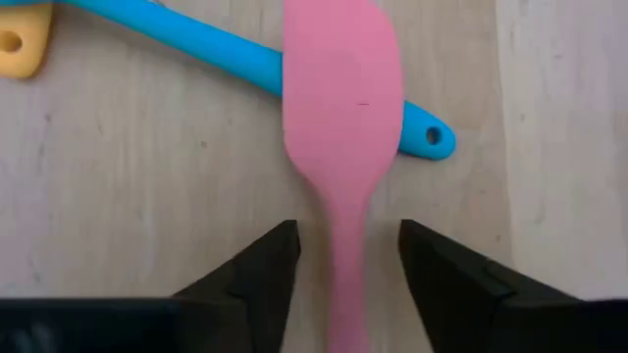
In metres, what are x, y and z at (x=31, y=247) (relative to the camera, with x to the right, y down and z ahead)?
(-0.077, 0.019, 0.084)

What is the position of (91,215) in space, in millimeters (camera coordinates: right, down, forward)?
(-62, 10, 87)

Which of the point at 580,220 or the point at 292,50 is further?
the point at 580,220

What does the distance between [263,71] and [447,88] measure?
0.060 meters

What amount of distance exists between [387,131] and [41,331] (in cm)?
7.7

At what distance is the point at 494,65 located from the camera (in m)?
0.105

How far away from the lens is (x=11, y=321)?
0.035 meters

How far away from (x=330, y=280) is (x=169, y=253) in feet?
0.153

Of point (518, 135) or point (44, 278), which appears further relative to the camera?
point (518, 135)

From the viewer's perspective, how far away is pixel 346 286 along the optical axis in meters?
0.090

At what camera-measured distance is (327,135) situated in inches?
3.26

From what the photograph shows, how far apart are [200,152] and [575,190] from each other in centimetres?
12.3

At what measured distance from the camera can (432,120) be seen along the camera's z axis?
0.097 metres

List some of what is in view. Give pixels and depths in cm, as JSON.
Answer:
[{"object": "pink spatula", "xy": [341, 108], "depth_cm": 8.3}]

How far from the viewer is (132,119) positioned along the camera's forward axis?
9.0cm

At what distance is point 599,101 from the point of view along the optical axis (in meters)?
0.109

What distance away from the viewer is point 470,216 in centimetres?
10.0
